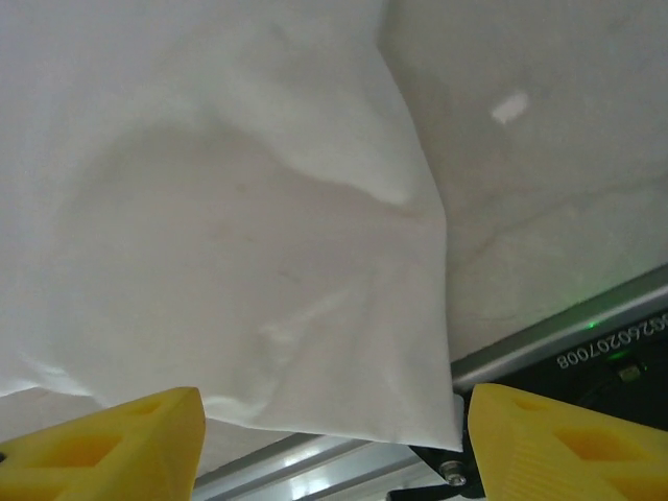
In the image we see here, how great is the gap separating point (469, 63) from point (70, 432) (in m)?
0.13

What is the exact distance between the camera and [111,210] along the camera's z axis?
143mm

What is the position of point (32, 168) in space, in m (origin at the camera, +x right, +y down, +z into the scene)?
(-0.099, -0.028, 0.135)

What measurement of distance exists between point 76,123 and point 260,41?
2.52 inches

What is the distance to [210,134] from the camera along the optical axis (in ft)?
0.42

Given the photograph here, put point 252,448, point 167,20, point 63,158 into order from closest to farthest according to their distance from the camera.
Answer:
point 167,20 < point 63,158 < point 252,448

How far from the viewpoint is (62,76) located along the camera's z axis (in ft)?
0.39

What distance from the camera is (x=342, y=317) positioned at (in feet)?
0.53

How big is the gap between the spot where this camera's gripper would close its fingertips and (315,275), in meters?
0.07

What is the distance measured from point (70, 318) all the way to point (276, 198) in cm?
10.7

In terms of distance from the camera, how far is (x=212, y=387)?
0.19 metres

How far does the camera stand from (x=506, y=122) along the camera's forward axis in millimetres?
124

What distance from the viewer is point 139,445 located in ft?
0.21

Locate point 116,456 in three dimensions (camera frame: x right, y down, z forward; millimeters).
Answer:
(-33, 31, 62)

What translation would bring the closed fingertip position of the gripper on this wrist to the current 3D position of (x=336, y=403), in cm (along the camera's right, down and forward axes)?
(0.2, 3.0, 8.3)

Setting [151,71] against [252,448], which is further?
[252,448]

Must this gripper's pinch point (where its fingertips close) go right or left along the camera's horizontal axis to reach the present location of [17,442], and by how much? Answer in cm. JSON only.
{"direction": "left", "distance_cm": 5.3}

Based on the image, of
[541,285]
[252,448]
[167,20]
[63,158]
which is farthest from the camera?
[252,448]

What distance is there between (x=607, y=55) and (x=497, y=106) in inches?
1.22

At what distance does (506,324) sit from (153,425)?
0.14 m

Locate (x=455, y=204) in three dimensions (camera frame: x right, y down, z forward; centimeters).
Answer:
(4.3, -1.6, 13.8)

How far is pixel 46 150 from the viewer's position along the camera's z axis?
5.19 inches

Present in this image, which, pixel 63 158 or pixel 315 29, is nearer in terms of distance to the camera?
pixel 315 29

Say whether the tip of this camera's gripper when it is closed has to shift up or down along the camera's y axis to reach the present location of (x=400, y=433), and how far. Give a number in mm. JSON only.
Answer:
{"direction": "down", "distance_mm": 42}

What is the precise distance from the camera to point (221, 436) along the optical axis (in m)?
0.21

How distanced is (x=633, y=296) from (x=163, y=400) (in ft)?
0.55

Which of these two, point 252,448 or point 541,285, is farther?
point 252,448
